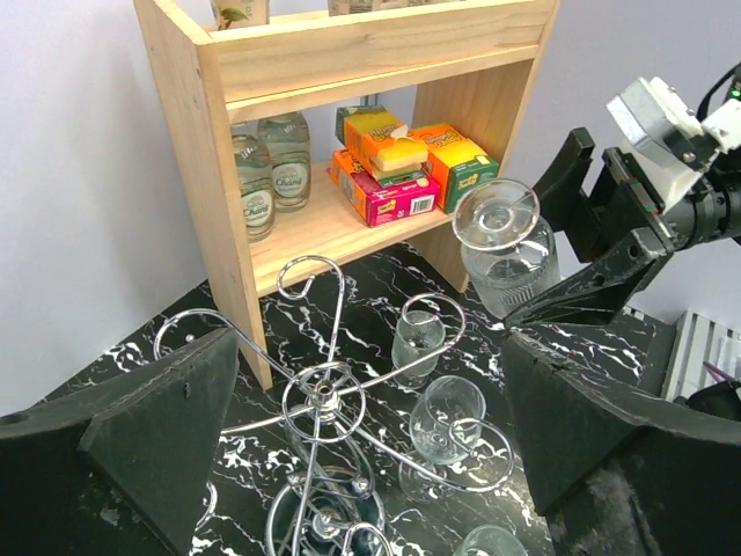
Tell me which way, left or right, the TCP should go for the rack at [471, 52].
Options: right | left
right
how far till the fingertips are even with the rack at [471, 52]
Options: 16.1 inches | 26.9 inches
16.1 inches
